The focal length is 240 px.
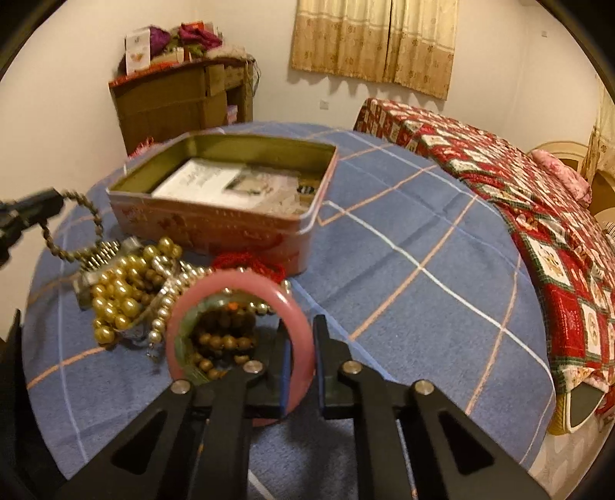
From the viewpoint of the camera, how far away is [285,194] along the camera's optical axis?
240 mm

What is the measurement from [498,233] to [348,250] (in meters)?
0.21

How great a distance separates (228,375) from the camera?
0.07 m

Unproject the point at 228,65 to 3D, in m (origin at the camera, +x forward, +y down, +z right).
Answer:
(1.050, -1.239, -0.454)

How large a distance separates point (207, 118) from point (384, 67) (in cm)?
167.6

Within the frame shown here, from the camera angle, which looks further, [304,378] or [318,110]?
[318,110]

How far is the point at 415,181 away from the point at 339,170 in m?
0.11

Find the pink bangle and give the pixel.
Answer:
[246,286]

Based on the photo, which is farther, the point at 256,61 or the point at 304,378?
the point at 256,61

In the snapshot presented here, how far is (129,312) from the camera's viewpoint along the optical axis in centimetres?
11.2

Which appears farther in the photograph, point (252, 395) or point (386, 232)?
point (386, 232)

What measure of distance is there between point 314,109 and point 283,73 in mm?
484

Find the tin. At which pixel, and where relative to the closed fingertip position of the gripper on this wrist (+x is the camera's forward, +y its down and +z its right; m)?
(215,227), offset (0.025, -0.061, -0.060)

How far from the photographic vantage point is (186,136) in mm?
256

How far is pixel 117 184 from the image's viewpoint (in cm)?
17.6

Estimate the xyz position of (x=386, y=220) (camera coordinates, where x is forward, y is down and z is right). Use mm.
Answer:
(223, -42, 86)

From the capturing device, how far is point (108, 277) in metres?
0.12

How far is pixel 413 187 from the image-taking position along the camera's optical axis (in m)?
0.27

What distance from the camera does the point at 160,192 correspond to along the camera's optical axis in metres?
0.23
